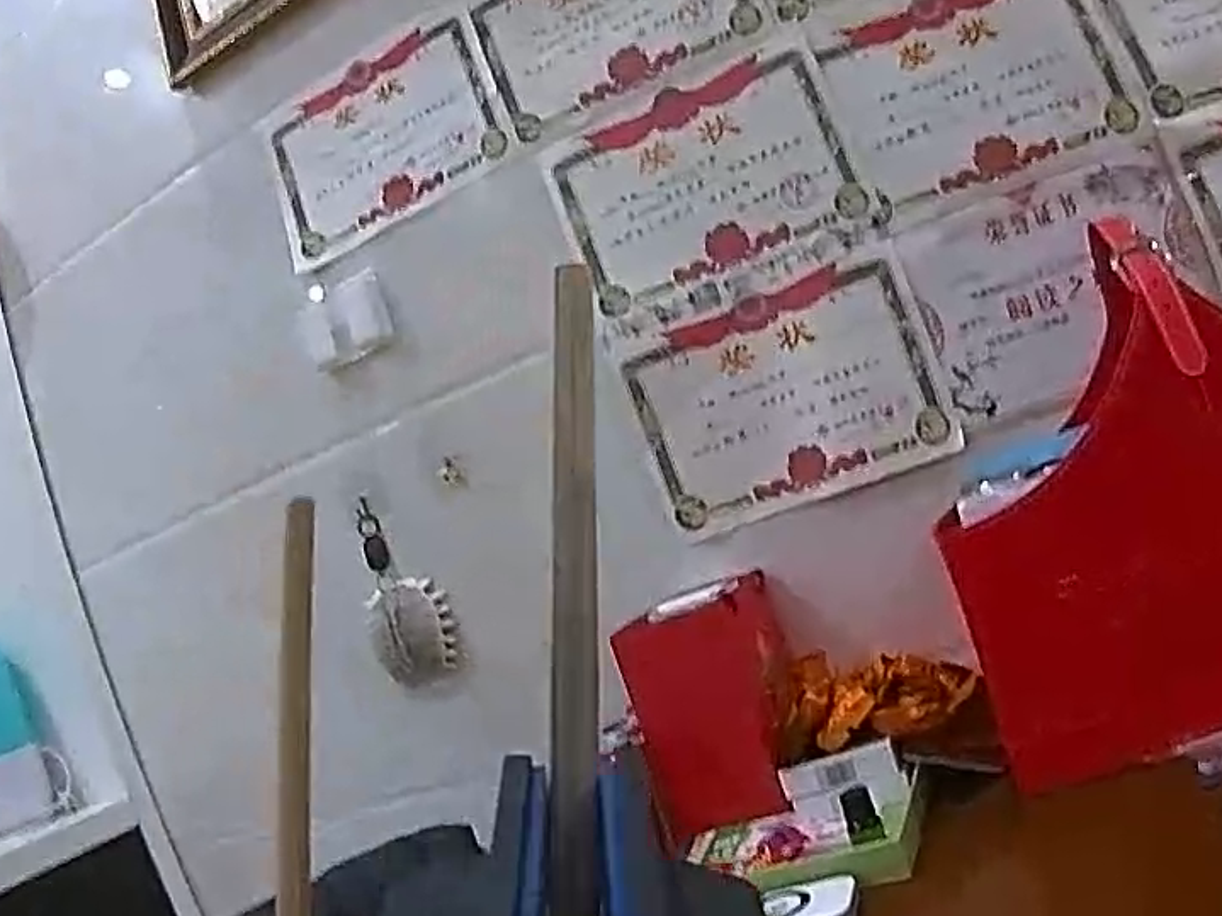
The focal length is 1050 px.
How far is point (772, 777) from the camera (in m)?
0.816
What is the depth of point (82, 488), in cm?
130.3
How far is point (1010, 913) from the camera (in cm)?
53.4
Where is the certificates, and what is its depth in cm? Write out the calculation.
Position in the image: (792, 398)
Endpoints: (648, 442), (921, 349)
Size in pixels = sqrt((921 - 648)^2 + (442 - 349)^2) = 288 px
Physical size ≈ 26.5 cm
Distance = focal length * physical size / size in pixels = 1050 * 26.5 / 288 = 96.6 cm
